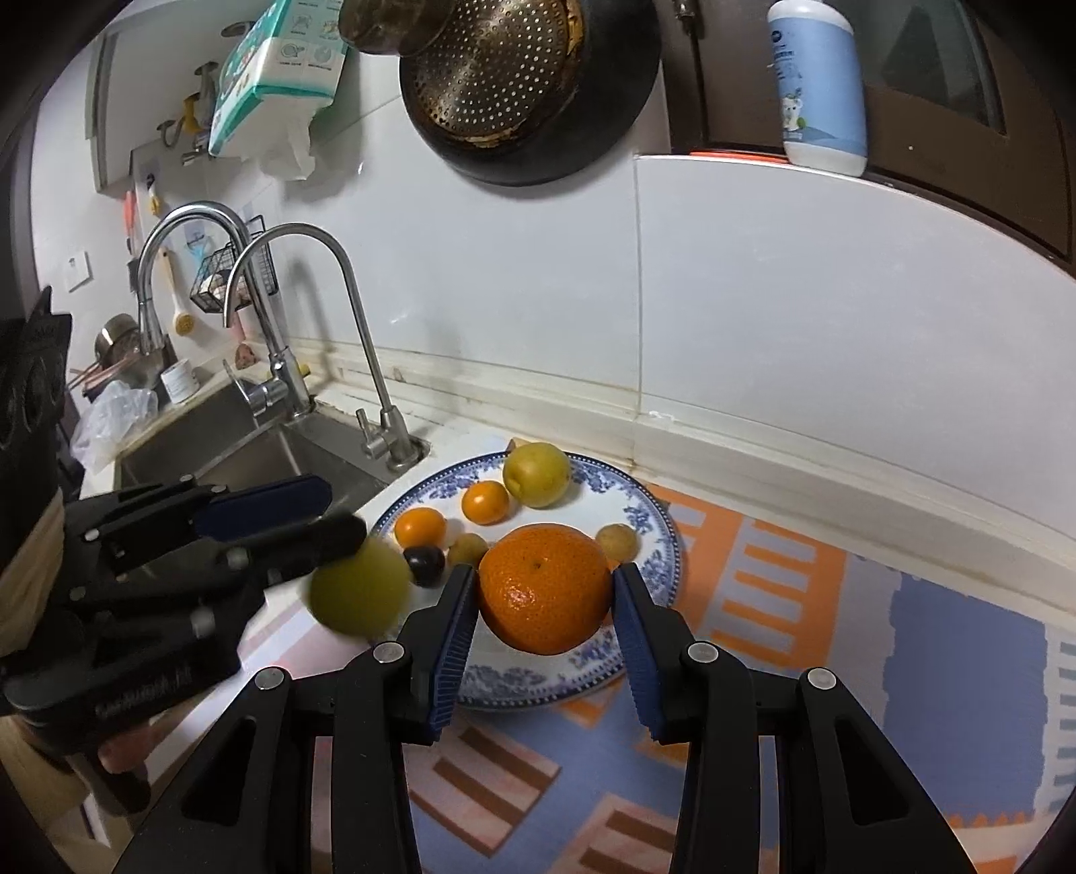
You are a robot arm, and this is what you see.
Query: What is the position of the dark plum in inches, measured from the camera along the axes x forward, y left, z up?
Result: (9.8, 3.0, -2.5)
